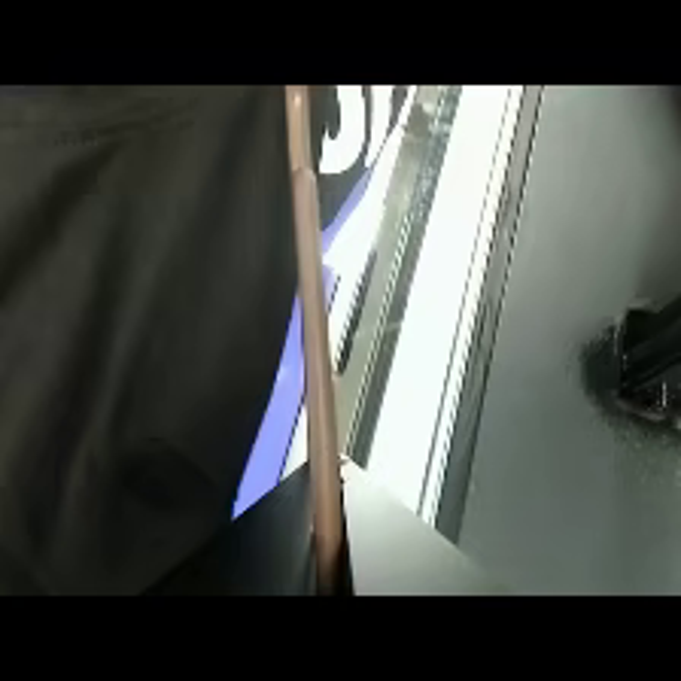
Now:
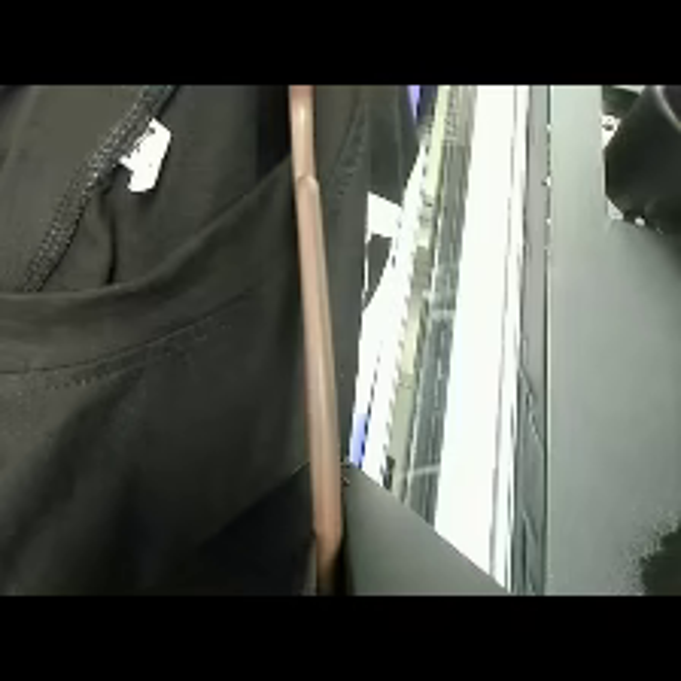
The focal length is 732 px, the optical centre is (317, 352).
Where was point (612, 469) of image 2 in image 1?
[573, 275]
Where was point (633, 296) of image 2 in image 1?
[622, 124]
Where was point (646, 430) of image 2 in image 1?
[611, 244]
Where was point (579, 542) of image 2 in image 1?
[531, 332]
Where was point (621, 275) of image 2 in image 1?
[613, 103]
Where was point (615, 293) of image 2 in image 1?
[604, 119]
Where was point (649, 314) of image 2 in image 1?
[634, 142]
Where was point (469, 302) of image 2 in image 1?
[460, 115]
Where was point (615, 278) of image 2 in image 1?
[607, 105]
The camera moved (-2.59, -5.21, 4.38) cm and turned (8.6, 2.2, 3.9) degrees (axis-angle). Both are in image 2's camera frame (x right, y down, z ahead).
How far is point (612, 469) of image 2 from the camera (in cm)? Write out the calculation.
In image 1: (573, 275)
Lens distortion: small
With the camera's turn undone = (573, 275) rotated by (-8.6, -2.2, -3.9) degrees = (538, 369)
Disparity in y = 369 − 469 = -100 px
Pixels from centre = 369 − 352 = 17 px
Depth = (focal length × move down − pixels from centre × move ahead) / disparity = (732 × (-5.21) − 17 × 4.38) / (-100) = (-3813.72 − 74.46) / (-100) = -3888.18 / (-100) = 38.9 cm
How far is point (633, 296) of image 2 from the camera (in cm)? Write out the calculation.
In image 1: (622, 124)
Lens distortion: small
With the camera's turn undone = (622, 124) rotated by (-8.6, -2.2, -3.9) degrees = (568, 224)
Disparity in y = 224 − 296 = -72 px
Pixels from centre = 224 − 352 = -128 px
Depth = (focal length × move down − pixels from centre × move ahead) / disparity = (732 × (-5.21) − (-128) × 4.38) / (-72) = (-3813.72 − (-560.64)) / (-72) = -3253.08 / (-72) = 45.2 cm
